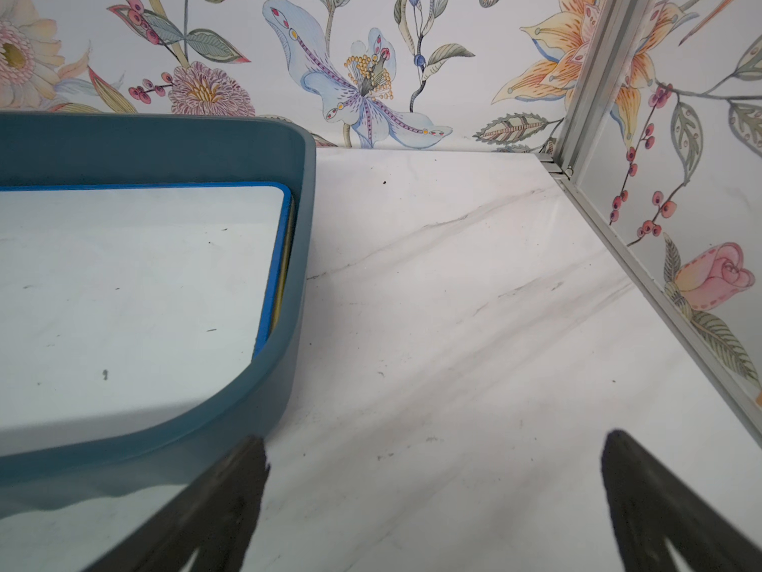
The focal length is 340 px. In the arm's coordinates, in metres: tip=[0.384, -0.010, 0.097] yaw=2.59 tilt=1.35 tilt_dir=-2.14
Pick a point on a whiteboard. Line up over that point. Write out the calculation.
Whiteboard: pixel (114, 293)
Going straight down, the gripper lands at: (414, 555)
Error right in the picture ≈ -0.189 m
Error up in the picture ≈ 0.107 m
Picture right, in the arm's axes = (cos(yaw), sin(yaw)) = (cos(2.59), sin(2.59)) = (-0.852, 0.524)
Picture up, in the arm's axes = (-sin(yaw), cos(yaw)) = (-0.524, -0.852)
Move = error right × picture right + error up × picture up = -0.189 × (-0.852, 0.524) + 0.107 × (-0.524, -0.852) = (0.105, -0.190) m
Target = tip + move = (0.384, -0.010) + (0.105, -0.190) = (0.489, -0.200) m
Length of the move = √(0.105² + (-0.190)²) = 0.217 m
Already lined up (within 0.02 m)? 0.217 ≥ 0.02, so no
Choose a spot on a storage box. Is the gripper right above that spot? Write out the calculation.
Storage box: pixel (299, 240)
Going straight down, the gripper lands at: (414, 555)
Error right in the picture ≈ -0.071 m
Error up in the picture ≈ 0.106 m
Picture right, in the arm's axes = (cos(yaw), sin(yaw)) = (cos(2.59), sin(2.59)) = (-0.852, 0.524)
Picture up, in the arm's axes = (-sin(yaw), cos(yaw)) = (-0.524, -0.852)
Move = error right × picture right + error up × picture up = -0.071 × (-0.852, 0.524) + 0.106 × (-0.524, -0.852) = (0.005, -0.128) m
Target = tip + move = (0.384, -0.010) + (0.005, -0.128) = (0.389, -0.138) m
Length of the move = √(0.005² + (-0.128)²) = 0.128 m
Lined up (within 0.02 m)? 0.128 ≥ 0.02, so no
